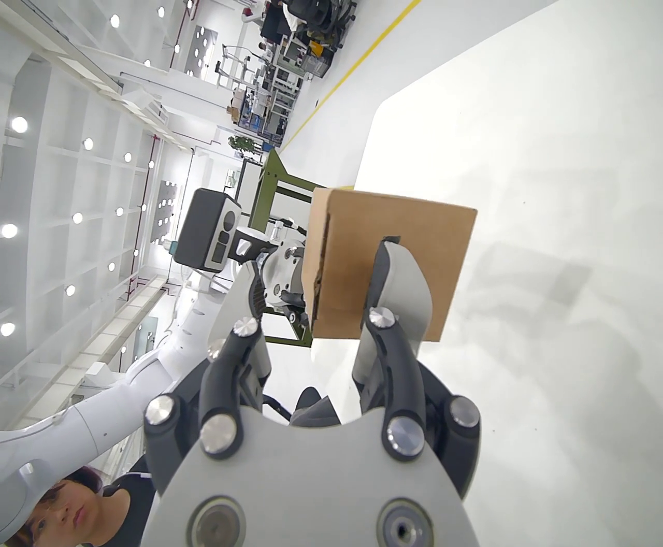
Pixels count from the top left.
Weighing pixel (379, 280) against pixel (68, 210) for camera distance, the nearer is pixel (379, 280).
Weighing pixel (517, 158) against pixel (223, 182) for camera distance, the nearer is pixel (517, 158).
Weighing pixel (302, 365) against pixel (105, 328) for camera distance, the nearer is pixel (302, 365).
